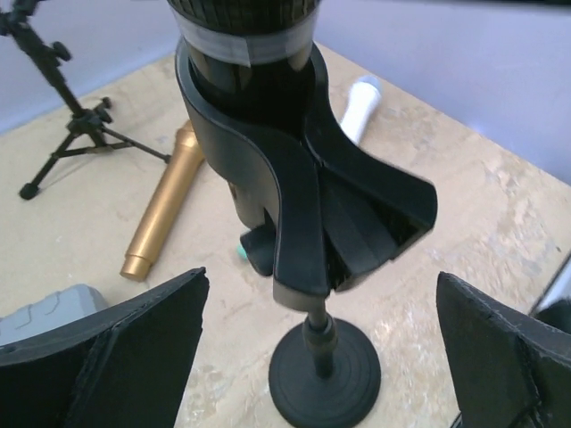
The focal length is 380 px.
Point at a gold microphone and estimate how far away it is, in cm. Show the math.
Pixel: (141, 256)
Edges: (152, 197), (179, 208)
Apparent size = √((179 - 152)² + (208 - 197)²) = 29 px
True size ≈ 3.3 cm
Distance from the camera = focal length · true size / apparent size = 380 · 3.3 / 29 = 43.2 cm
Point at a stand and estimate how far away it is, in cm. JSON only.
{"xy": [10, 21], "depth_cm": 38.2}
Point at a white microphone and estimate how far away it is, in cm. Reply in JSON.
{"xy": [364, 95], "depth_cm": 55.8}
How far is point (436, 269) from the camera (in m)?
0.447
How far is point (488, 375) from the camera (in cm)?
9.6
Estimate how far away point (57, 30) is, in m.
0.565
